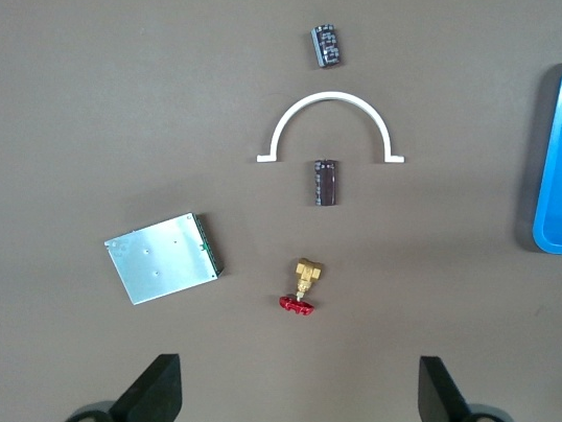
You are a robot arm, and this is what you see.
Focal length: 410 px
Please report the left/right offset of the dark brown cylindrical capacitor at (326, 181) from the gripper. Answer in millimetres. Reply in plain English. The horizontal offset in the image from the tool tip to the dark brown cylindrical capacitor at (326, 181) is 11mm right.
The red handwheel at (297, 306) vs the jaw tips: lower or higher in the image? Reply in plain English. In the image, the red handwheel at (297, 306) appears higher than the jaw tips.
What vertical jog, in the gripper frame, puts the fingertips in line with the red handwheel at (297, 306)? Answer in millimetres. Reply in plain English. The up/down offset of the red handwheel at (297, 306) from the tool axis, in gripper coordinates, is 89mm down.
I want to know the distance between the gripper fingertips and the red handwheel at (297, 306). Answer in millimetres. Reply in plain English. The distance from the fingertips to the red handwheel at (297, 306) is 412mm.
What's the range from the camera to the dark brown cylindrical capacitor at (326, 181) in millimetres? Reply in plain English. The dark brown cylindrical capacitor at (326, 181) has a depth from the camera of 549mm.
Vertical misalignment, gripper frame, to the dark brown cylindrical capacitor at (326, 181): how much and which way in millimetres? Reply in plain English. Looking through the wrist camera, the vertical separation between the gripper's forward line and the dark brown cylindrical capacitor at (326, 181) is 87mm up.
